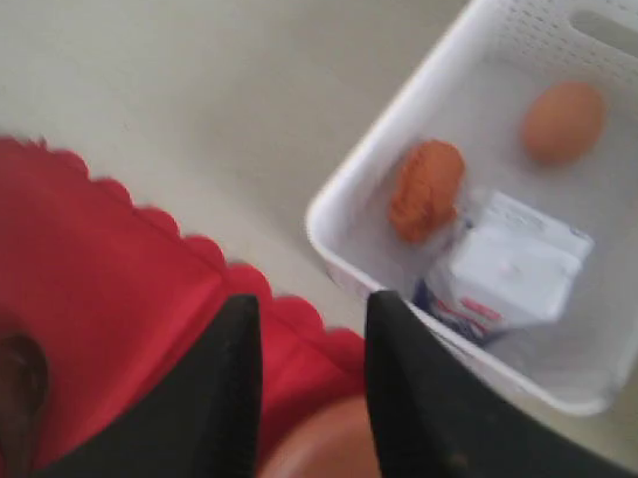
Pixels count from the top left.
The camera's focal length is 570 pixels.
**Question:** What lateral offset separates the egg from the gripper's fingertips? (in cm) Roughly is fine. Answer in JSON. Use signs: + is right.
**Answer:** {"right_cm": 15}

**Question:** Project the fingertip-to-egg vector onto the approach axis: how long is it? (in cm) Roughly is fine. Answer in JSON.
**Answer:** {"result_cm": 23}

